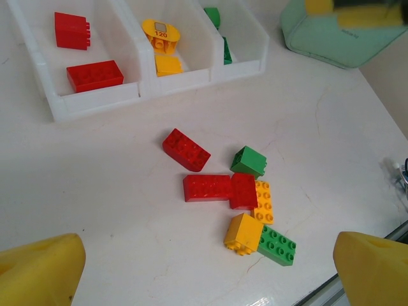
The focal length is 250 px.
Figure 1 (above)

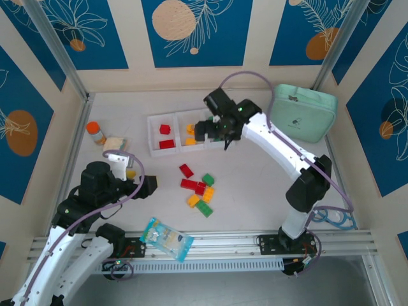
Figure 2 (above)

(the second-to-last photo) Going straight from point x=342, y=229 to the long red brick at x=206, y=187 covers twenty-six centimetres.
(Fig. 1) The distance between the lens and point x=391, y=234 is forty-six centimetres.
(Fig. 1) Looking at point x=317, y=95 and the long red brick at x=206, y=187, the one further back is point x=317, y=95.
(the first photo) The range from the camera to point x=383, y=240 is eight centimetres.
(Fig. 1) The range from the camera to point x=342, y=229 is forty-two centimetres.
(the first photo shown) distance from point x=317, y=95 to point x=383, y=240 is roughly fifty-four centimetres
